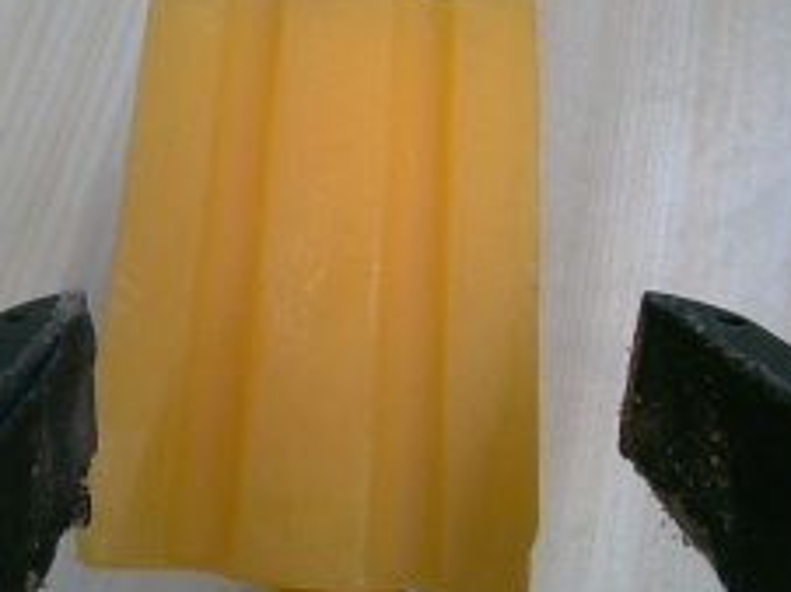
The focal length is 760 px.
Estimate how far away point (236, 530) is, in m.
0.12
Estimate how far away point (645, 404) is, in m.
0.09
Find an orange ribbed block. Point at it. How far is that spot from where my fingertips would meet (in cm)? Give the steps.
Where the fingertips would meet: pixel (359, 341), depth: about 11.4 cm
Orange ribbed block: pixel (316, 460), depth: about 11.6 cm
Forward = object depth - fingertip depth = 11.6 - 11.4 = 0.2 cm
Right of the fingertips: about -0.6 cm
Down from the fingertips: about 1.8 cm
Total distance = sqrt(forward^2 + right^2 + down^2) = sqrt(0.2^2 + (-0.6)^2 + 1.8^2) = 1.9 cm
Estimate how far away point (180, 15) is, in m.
0.14
